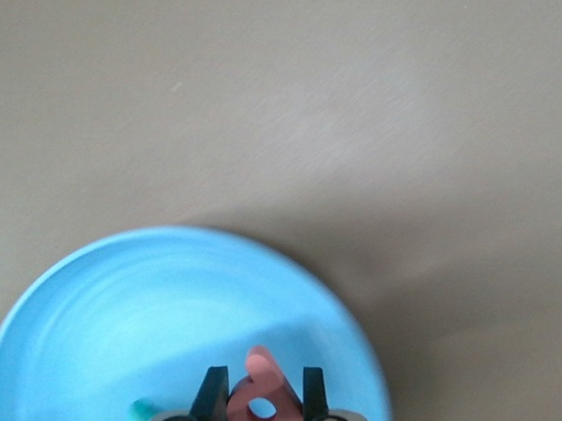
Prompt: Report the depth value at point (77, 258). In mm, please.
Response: 202 mm

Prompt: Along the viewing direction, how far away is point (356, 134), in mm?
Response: 208 mm

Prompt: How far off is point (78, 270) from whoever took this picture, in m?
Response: 0.21 m

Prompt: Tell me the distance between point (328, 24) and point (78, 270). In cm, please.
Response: 17 cm

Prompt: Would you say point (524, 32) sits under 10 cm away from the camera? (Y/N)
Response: N

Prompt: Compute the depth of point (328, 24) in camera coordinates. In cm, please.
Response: 21 cm

